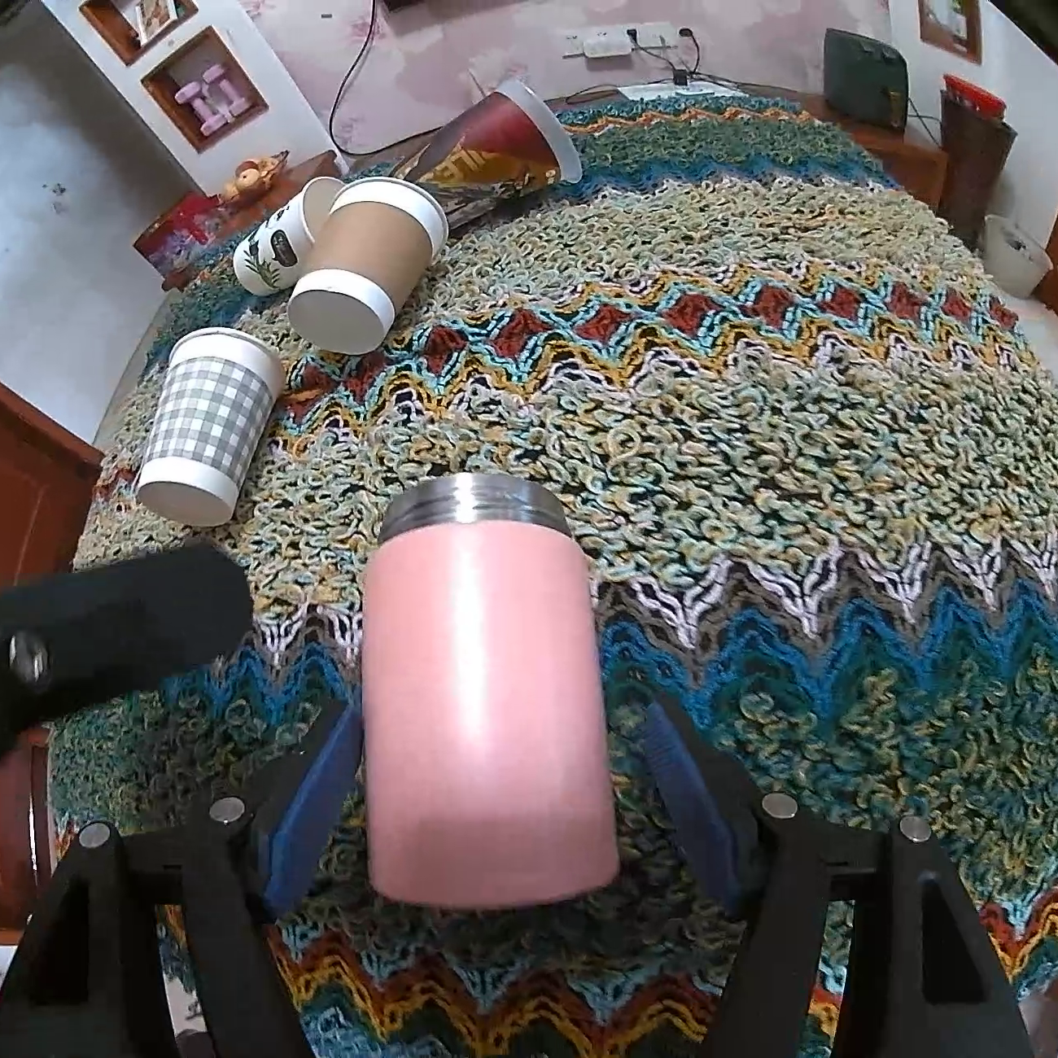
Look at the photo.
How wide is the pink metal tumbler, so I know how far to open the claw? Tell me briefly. Looks like 2.2 in.
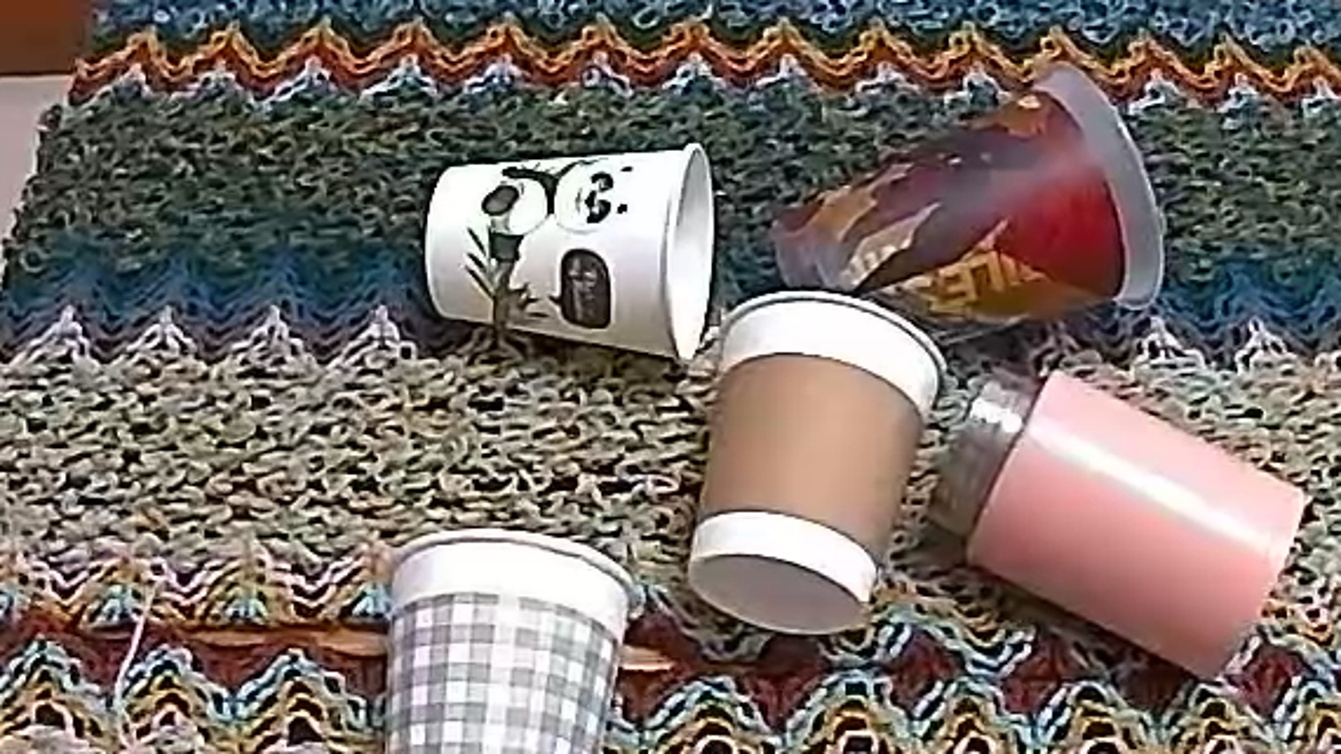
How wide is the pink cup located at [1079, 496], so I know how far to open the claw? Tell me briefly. Looks like 2.4 in.
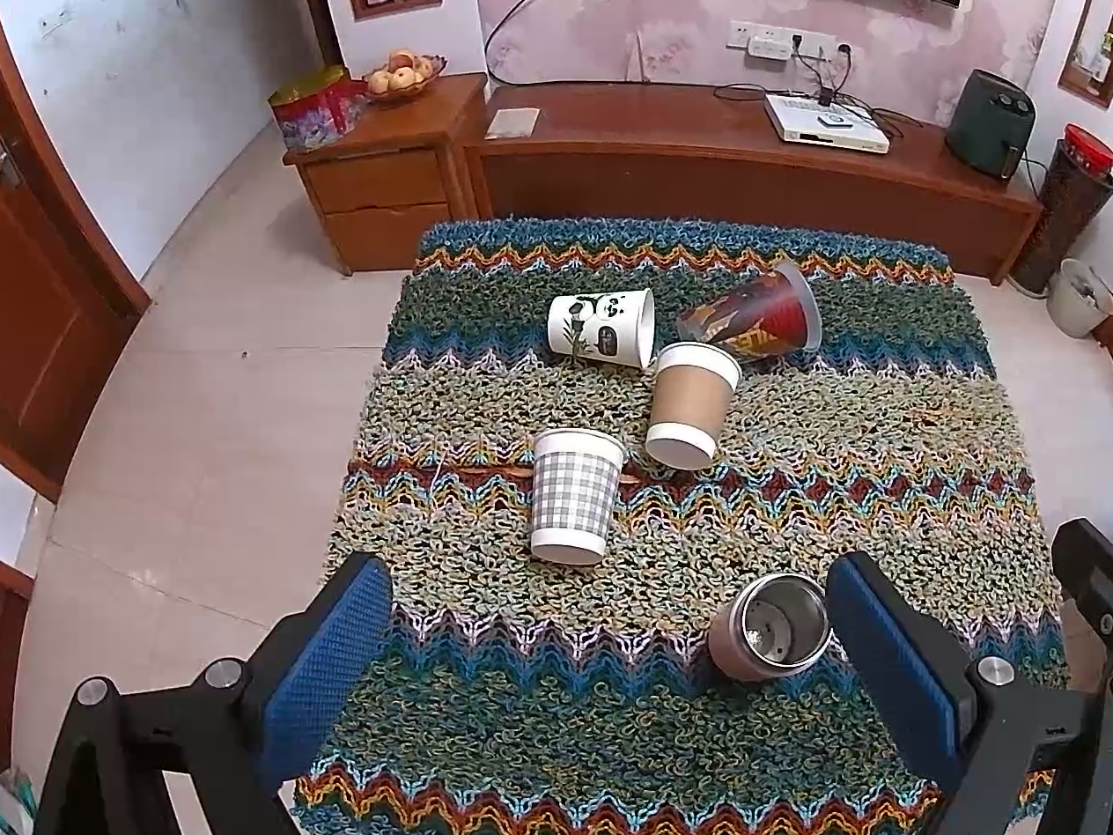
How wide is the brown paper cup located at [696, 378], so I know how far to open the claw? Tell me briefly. Looks like 2.3 in.
